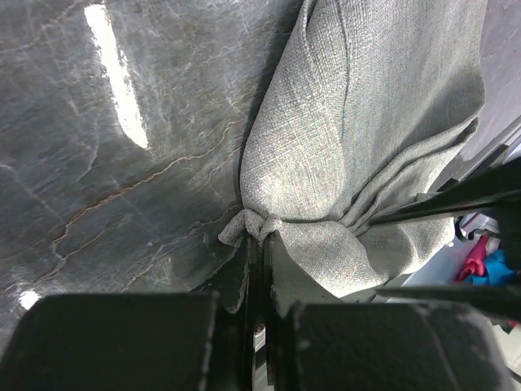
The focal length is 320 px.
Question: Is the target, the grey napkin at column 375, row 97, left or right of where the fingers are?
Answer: right

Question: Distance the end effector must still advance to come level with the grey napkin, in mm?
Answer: 76 mm

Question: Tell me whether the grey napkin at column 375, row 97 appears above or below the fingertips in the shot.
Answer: above

